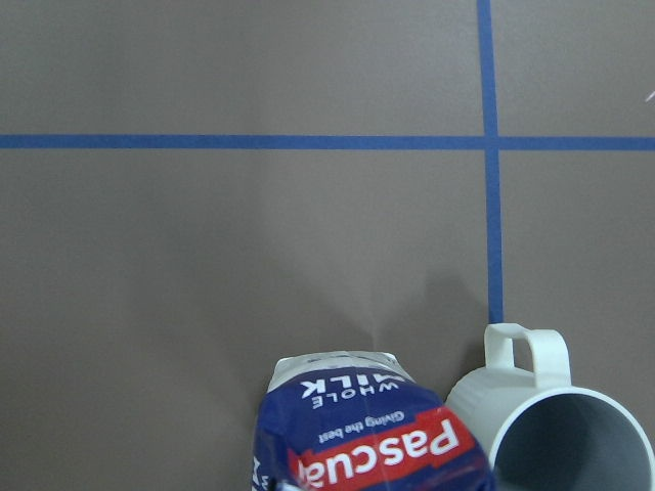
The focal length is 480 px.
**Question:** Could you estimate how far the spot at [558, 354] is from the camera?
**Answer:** ~239 mm

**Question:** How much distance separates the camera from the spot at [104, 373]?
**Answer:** ~318 mm

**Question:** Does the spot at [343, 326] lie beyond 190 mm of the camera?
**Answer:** yes

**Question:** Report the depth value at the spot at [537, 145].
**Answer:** ~338 mm

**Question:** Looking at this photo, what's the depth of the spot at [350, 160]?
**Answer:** ~334 mm

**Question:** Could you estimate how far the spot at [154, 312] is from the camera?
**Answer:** ~322 mm

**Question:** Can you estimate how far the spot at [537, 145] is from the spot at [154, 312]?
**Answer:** ~291 mm

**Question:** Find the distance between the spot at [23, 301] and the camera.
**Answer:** ~321 mm

